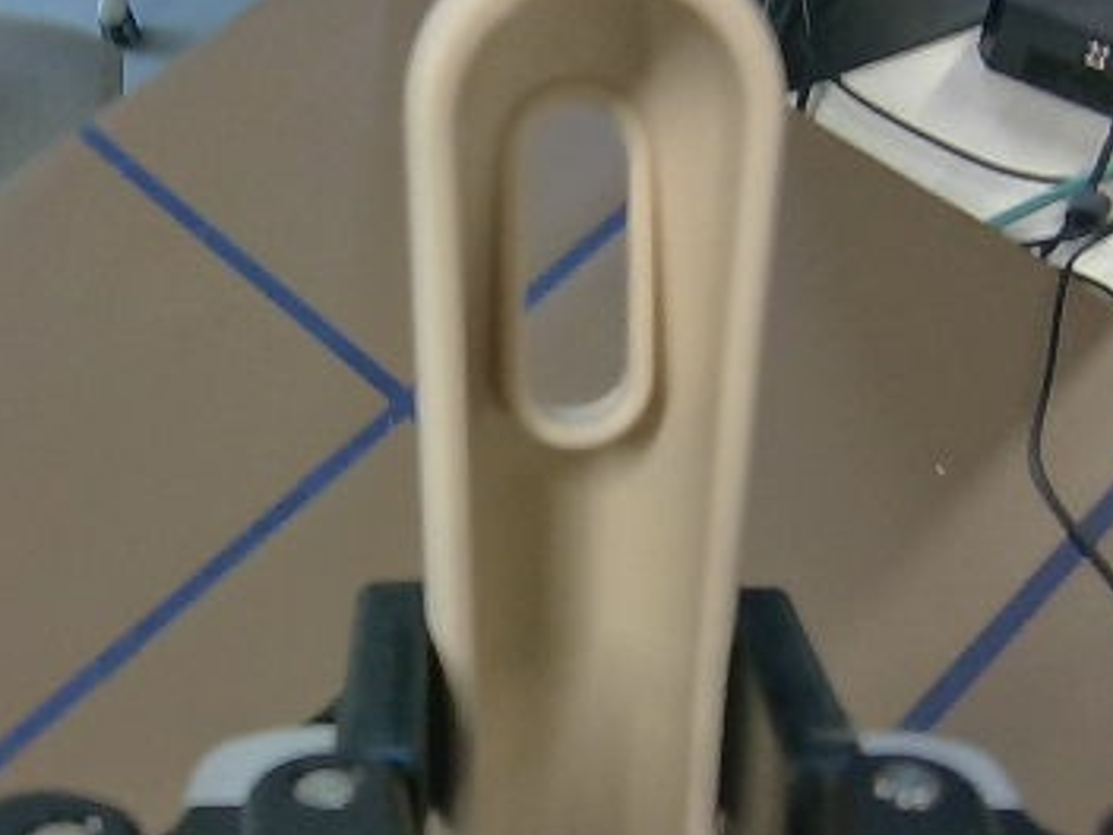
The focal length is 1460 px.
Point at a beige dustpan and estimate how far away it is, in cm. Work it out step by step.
Position in the image: (580, 523)
Opposite edges: (425, 515), (741, 515)
Size in the image = 741 − 425 = 316 px
Actual size ≈ 3.0 cm
Depth = focal length × actual size / size in the image = 1460 × 3.0 / 316 = 13.9 cm
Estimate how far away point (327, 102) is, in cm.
77.6
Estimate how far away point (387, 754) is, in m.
0.12
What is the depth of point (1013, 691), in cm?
55.5
